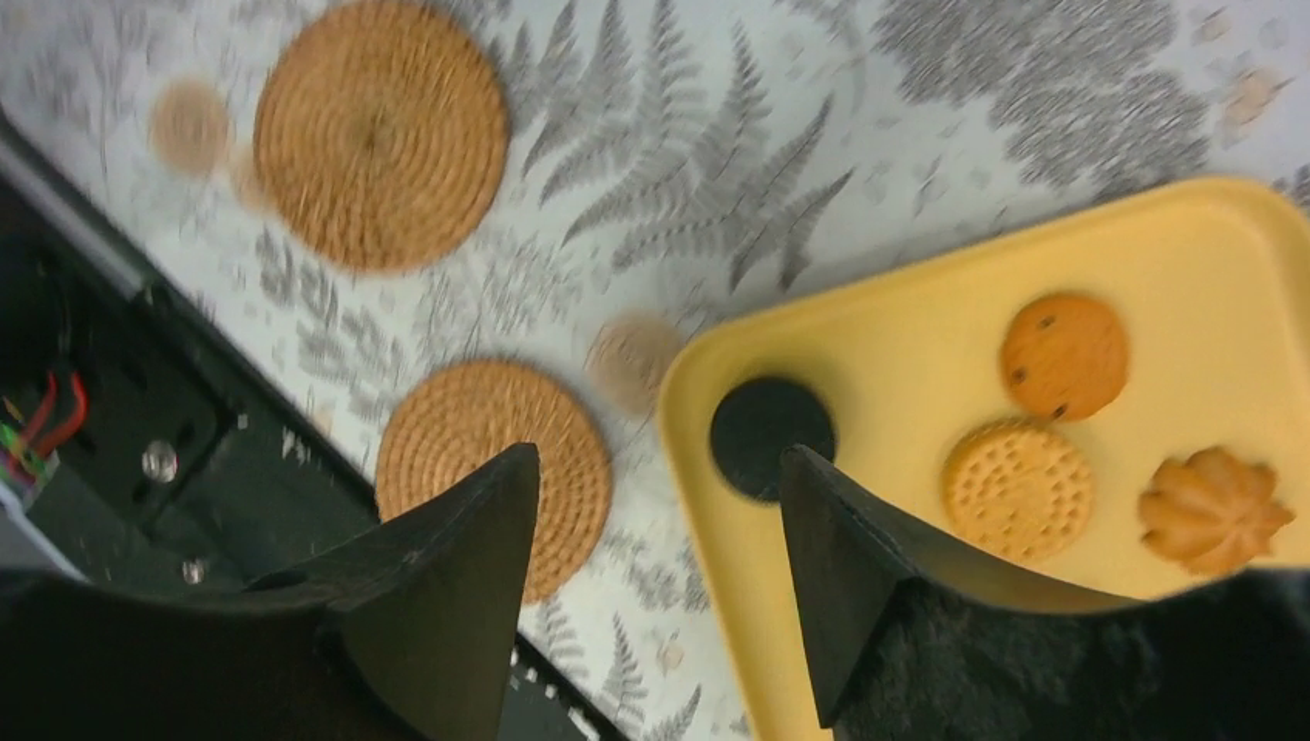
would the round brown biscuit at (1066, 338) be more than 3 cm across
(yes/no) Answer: Yes.
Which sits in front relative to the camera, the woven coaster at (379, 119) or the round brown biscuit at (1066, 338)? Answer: The round brown biscuit.
